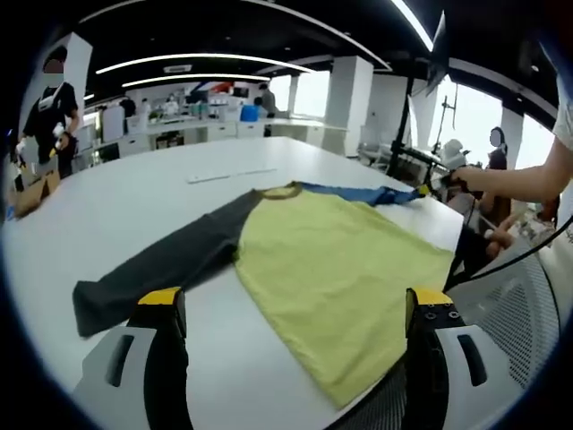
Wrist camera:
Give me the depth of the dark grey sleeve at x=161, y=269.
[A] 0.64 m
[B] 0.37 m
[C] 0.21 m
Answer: C
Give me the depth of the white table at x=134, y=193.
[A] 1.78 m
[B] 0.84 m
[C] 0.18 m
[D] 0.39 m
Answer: D
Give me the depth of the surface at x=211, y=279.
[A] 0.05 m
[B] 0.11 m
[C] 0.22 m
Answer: C
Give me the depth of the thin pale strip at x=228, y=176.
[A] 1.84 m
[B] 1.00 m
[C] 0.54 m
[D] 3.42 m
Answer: C
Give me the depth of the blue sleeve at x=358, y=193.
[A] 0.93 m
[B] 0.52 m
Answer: B
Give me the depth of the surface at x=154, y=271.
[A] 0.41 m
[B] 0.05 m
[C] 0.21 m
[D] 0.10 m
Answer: C
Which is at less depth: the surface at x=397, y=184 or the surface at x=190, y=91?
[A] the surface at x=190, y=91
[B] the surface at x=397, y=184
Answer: B
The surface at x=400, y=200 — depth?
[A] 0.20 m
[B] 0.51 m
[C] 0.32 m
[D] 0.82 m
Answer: B
